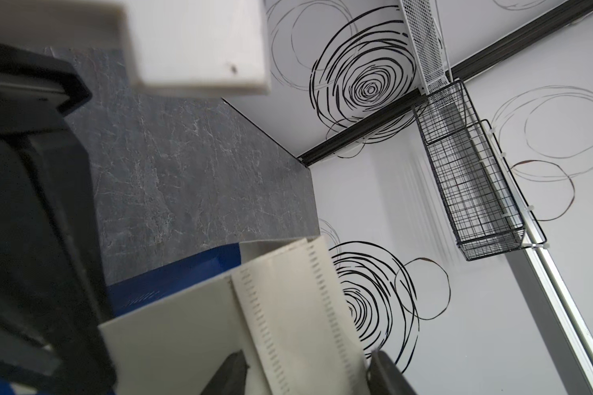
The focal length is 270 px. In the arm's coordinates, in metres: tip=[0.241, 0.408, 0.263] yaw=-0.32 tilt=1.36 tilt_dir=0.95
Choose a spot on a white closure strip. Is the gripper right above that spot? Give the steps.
White closure strip: pixel (304, 334)
Going straight down, the gripper lands at: (310, 363)
Gap right in the image ≈ -0.014 m
Gap up in the image ≈ 0.005 m
Image right, in the arm's axes = (cos(yaw), sin(yaw)) = (cos(-0.32), sin(-0.32)) = (0.949, -0.315)
Image up, in the arm's axes = (-sin(yaw), cos(yaw)) = (0.315, 0.949)
Move = gap right × image right + gap up × image up = -0.014 × (0.949, -0.315) + 0.005 × (0.315, 0.949) = (-0.012, 0.009) m
Goal = tip + move = (0.241, 0.408) + (-0.012, 0.009) = (0.229, 0.417) m
Length of the move = √((-0.012)² + 0.009²) = 0.015 m
Lined up (within 0.02 m)? 0.015 < 0.02, so yes
